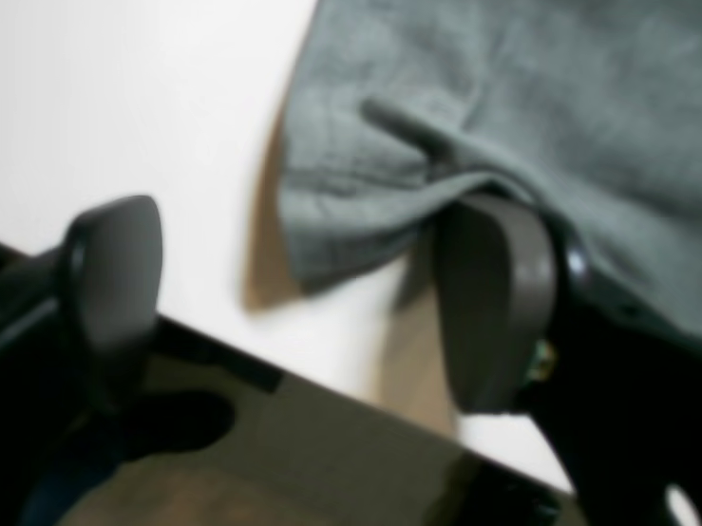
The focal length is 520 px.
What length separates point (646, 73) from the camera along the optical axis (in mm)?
123

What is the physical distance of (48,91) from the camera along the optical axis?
12.2 centimetres

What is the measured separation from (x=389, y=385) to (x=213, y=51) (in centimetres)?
8.9

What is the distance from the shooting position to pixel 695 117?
124 mm

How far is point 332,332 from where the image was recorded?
122 mm

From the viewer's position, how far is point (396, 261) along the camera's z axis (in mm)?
121

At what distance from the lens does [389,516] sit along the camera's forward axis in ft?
2.90

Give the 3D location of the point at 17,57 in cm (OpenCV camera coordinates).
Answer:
(-8.4, -5.2, 12.2)

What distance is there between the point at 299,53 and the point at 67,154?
62 millimetres

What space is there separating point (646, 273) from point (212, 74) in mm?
106

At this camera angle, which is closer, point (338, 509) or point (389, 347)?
point (389, 347)

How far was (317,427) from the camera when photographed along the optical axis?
0.88 metres

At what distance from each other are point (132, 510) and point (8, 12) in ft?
3.25

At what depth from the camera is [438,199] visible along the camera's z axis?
100 mm

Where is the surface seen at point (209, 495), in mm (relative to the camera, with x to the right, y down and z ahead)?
(-254, 415, 902)

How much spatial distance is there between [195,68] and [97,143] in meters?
0.03

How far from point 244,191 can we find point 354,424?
0.81m

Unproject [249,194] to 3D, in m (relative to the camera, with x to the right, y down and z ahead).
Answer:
(-0.024, -0.016, 0.121)

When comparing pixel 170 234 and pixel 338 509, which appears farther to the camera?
pixel 338 509

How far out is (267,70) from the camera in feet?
0.39
